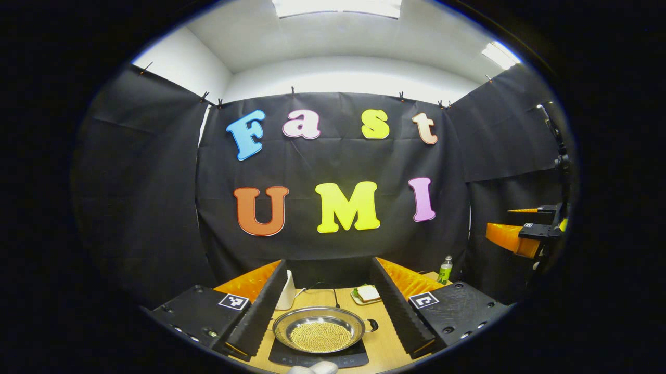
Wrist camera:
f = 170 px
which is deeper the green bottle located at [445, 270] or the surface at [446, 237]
surface at [446, 237]
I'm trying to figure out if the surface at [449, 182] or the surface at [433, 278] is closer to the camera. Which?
surface at [433, 278]
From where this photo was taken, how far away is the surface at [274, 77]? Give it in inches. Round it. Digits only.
40
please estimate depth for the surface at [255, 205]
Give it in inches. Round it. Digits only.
33
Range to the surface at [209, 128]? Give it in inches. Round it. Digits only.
33
